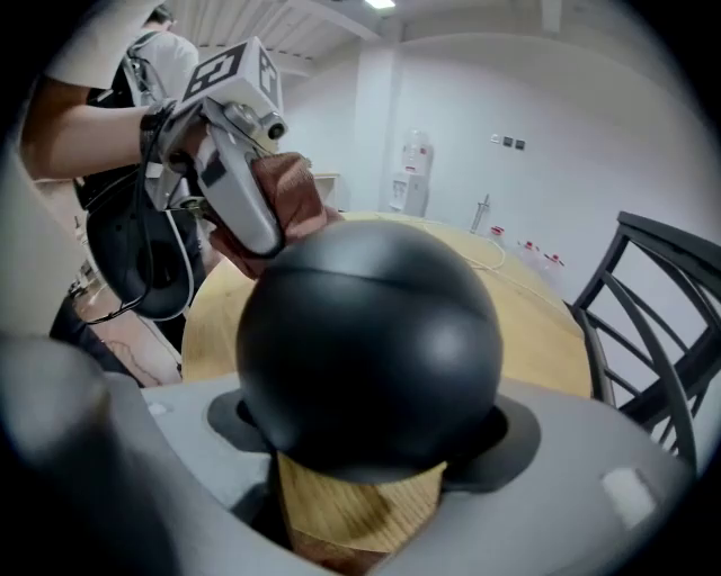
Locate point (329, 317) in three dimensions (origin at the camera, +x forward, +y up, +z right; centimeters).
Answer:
(6.7, -1.6, -1.5)

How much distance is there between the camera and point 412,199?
1.74 m

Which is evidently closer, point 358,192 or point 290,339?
point 290,339

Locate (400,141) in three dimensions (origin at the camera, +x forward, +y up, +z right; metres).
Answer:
(1.636, 1.573, 0.395)

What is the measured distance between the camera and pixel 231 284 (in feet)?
0.62

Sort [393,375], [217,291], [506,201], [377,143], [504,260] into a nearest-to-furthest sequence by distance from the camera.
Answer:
[393,375] → [217,291] → [504,260] → [506,201] → [377,143]

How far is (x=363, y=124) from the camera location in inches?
68.50

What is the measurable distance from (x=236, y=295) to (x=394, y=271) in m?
0.20

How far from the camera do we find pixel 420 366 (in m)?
0.06

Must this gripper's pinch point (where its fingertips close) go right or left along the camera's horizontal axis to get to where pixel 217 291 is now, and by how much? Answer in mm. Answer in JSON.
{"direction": "left", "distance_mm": 176}

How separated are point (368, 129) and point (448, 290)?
2.50m

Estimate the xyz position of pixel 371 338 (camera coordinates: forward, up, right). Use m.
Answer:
(0.064, -0.023, 0.002)

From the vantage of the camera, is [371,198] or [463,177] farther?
[371,198]

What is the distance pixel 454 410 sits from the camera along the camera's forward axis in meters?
0.06

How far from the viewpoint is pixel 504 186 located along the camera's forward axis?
1.26 metres

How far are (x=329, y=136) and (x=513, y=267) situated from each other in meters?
2.99

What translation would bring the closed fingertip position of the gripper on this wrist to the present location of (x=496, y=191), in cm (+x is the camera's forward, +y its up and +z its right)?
(122.3, 89.8, 127.9)

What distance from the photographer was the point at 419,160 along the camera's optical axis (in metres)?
1.52

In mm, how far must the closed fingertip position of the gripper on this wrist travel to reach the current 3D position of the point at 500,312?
183

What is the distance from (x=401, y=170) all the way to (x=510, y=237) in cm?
135.4

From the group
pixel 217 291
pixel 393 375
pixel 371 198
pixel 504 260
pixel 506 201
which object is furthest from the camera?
pixel 371 198

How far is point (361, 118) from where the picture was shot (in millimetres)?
1711

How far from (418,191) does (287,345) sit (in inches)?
78.82

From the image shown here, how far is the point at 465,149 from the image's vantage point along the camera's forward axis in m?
1.31

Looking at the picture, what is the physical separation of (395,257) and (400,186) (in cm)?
190.5

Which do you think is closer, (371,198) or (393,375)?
(393,375)

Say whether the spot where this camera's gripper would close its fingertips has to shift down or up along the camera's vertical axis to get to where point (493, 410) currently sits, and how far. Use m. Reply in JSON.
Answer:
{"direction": "down", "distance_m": 0.020}
